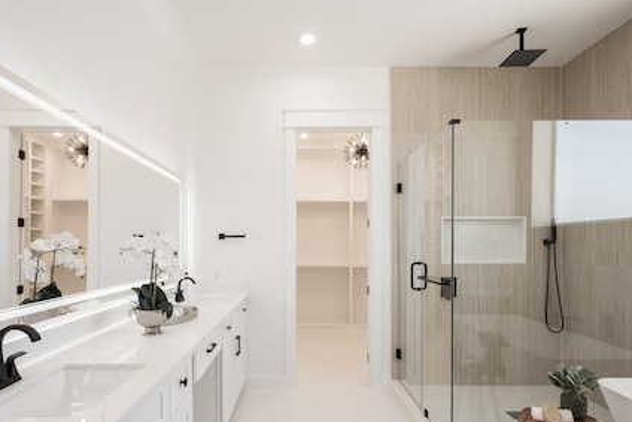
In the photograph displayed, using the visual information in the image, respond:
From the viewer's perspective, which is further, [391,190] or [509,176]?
[391,190]

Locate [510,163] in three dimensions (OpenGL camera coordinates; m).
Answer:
(1.27, 0.30, -2.81)

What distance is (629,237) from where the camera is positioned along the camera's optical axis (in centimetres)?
274

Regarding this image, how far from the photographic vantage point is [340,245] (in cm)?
619

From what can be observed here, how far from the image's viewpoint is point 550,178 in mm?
2835

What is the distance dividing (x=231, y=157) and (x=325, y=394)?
225 cm

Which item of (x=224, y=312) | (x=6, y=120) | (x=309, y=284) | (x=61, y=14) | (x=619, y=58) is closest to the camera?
(x=6, y=120)

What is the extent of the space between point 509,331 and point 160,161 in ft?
8.62

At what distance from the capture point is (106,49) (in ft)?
7.16

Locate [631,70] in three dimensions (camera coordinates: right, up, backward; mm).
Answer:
(2257, 985, -3171)

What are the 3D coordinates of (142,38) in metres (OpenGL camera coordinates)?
(-1.12, 1.09, -2.69)

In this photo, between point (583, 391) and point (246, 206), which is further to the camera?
point (246, 206)

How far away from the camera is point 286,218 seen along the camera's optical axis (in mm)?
3703

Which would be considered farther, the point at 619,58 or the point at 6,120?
the point at 619,58

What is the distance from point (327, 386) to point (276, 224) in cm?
155

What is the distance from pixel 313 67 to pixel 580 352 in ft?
10.0

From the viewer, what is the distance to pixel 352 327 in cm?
599

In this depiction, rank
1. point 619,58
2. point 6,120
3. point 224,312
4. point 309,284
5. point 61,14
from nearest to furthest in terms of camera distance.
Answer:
point 6,120, point 61,14, point 224,312, point 619,58, point 309,284

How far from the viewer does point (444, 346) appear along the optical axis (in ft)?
8.67

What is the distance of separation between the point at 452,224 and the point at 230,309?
1.54m

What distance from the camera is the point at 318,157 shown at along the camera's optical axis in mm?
6238

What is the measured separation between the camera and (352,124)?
12.5ft

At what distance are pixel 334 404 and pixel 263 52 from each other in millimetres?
2955
